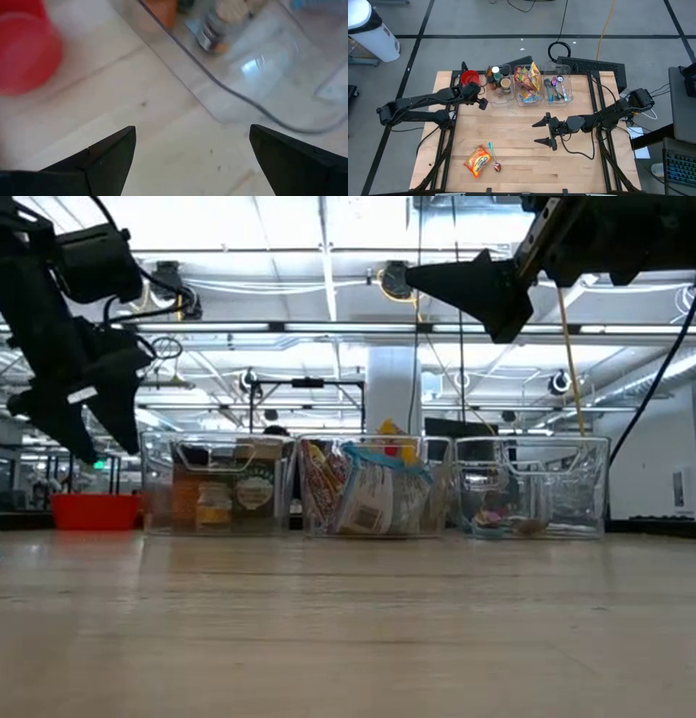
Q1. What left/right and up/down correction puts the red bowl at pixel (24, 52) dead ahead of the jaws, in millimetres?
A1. 176 mm to the left, 39 mm up

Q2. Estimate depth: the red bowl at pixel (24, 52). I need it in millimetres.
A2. roughly 191 mm

